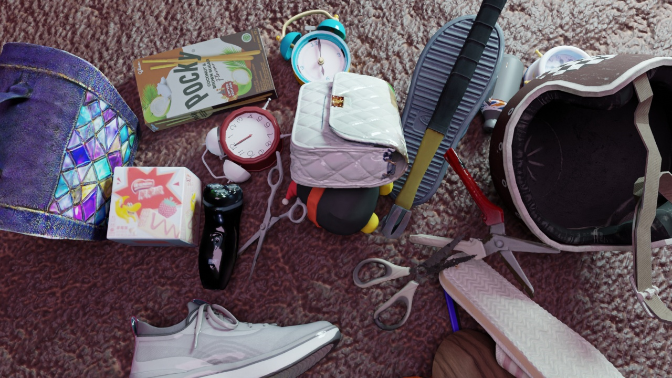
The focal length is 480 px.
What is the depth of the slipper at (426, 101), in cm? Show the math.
Opposite edges: (501, 27), (413, 202)
Actual size across the line of sight ≈ 26.7 cm
Size in pixels = sqrt((501 - 413)^2 + (202 - 27)^2) = 196 px
Depth = focal length * actual size / size in pixels = 480 * 26.7 / 196 = 65.4 cm
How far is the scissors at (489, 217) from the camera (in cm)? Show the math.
Opposite edges: (411, 235), (532, 297)
Actual size across the line of sight ≈ 16.5 cm
Size in pixels = sqrt((532 - 411)^2 + (297 - 235)^2) = 136 px
Depth = focal length * actual size / size in pixels = 480 * 16.5 / 136 = 58.2 cm
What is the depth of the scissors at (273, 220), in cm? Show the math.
Opposite edges: (279, 152), (239, 256)
Actual size across the line of sight ≈ 14.5 cm
Size in pixels = sqrt((279 - 239)^2 + (256 - 152)^2) = 111 px
Depth = focal length * actual size / size in pixels = 480 * 14.5 / 111 = 62.7 cm
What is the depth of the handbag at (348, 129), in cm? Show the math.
Opposite edges: (289, 146), (406, 146)
Actual size across the line of sight ≈ 14.6 cm
Size in pixels = 406 - 289 = 117 px
Depth = focal length * actual size / size in pixels = 480 * 14.6 / 117 = 59.9 cm
